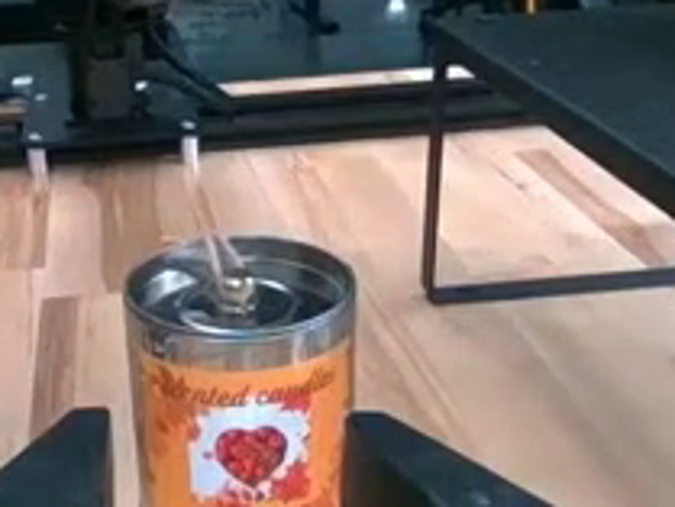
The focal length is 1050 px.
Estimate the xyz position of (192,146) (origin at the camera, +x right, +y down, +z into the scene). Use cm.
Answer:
(-10.8, -7.8, 76.4)

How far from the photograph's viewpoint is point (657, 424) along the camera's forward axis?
1.484 feet

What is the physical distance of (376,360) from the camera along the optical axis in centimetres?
49.5

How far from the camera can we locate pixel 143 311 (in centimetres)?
32.1

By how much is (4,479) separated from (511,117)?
0.772 metres

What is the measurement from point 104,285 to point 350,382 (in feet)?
0.822

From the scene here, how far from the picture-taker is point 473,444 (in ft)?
1.424

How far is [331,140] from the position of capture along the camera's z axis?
2.682ft

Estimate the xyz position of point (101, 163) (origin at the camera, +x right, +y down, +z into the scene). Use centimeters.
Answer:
(-17.6, -6.7, 76.5)

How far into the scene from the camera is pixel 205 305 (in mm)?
346

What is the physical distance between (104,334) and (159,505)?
0.565 feet

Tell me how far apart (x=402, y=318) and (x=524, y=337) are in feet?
0.191

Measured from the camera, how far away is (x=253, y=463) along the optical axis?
0.335 meters

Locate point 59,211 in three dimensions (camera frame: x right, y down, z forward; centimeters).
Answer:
(-18.4, -2.8, 67.3)

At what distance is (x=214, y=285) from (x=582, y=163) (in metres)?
0.461

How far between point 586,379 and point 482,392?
0.156ft

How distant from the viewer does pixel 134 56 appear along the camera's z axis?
0.736 meters

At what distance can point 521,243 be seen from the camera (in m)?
0.623
